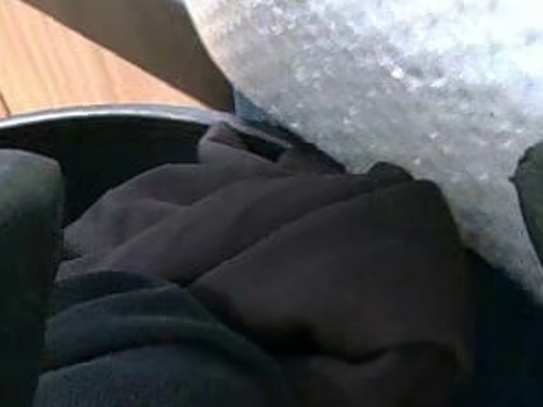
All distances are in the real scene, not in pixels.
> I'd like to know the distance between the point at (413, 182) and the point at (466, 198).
around 15 mm
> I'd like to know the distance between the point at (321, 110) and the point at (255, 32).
around 31 mm
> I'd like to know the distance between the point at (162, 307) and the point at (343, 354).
around 38 mm
